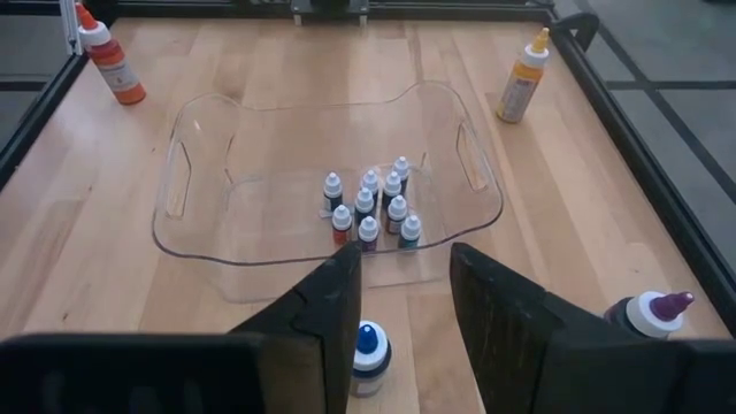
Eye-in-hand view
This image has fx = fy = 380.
With respect to the gripper, is the tray near <197, 150> located on the left or on the right? Tell me briefly. -> Left, that's it.
What's the camera's distance to the tray near <197, 150>? Tell me briefly. -> Roughly 37.6 centimeters from the viewpoint.
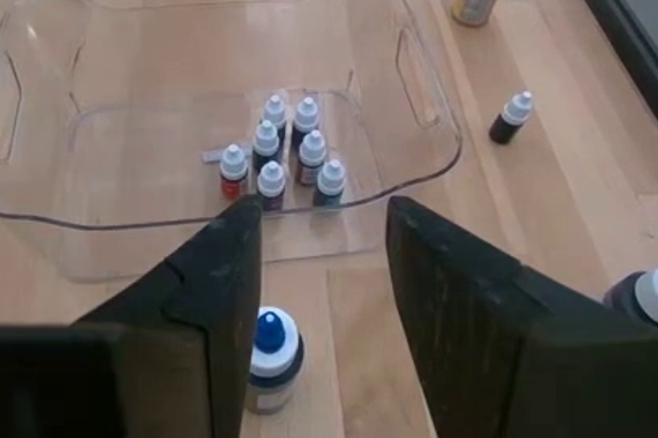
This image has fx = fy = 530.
With respect to the gripper, is the blue-tipped bottle near <271, 349> located on the left or on the right? Tell me briefly. -> Left, that's it.
What's the camera's distance to the blue-tipped bottle near <271, 349>? Tell me briefly. -> Roughly 23.2 centimeters from the viewpoint.
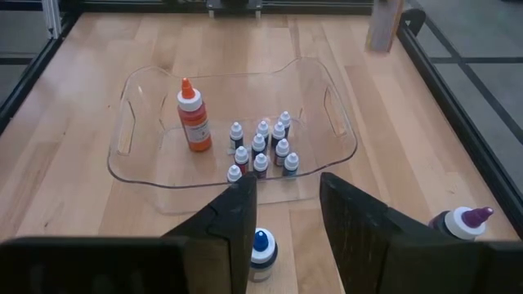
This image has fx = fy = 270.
With respect to the gripper, is the purple-capped bottle near <460, 222> located on the left or on the right? Tell me briefly. -> Right, that's it.
What's the camera's distance to the blue-capped bottle near <261, 255>? Tell me briefly. -> Roughly 23.1 centimeters from the viewpoint.
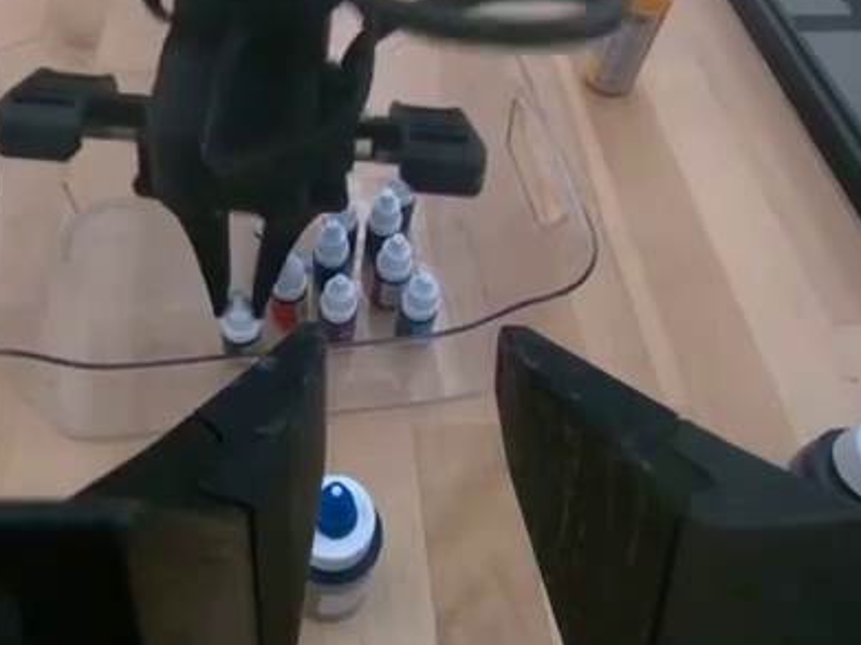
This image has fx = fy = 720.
What's the camera's distance to the food coloring bottles near <344, 280>? Tell me briefly. -> Roughly 34.5 centimeters from the viewpoint.
